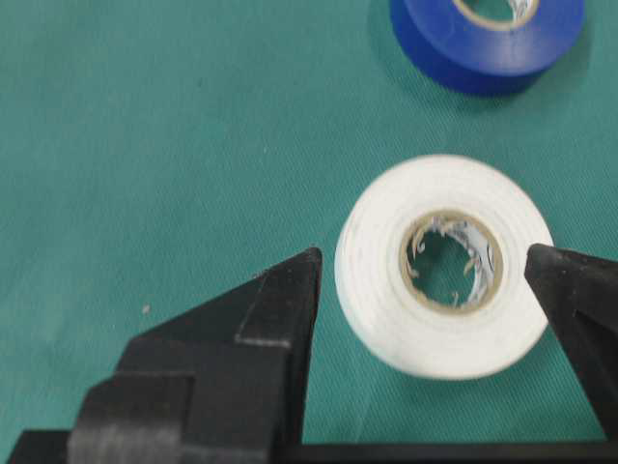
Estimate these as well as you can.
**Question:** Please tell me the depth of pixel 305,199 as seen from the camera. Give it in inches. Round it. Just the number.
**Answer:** 9

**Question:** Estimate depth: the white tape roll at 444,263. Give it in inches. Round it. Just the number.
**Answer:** 9

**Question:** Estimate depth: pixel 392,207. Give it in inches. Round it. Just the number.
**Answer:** 9

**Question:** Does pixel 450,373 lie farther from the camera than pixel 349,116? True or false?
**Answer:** false

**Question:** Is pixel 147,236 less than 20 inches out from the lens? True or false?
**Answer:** true

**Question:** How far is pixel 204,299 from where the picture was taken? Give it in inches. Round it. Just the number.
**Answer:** 9

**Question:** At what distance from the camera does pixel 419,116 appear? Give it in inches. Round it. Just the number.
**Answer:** 10

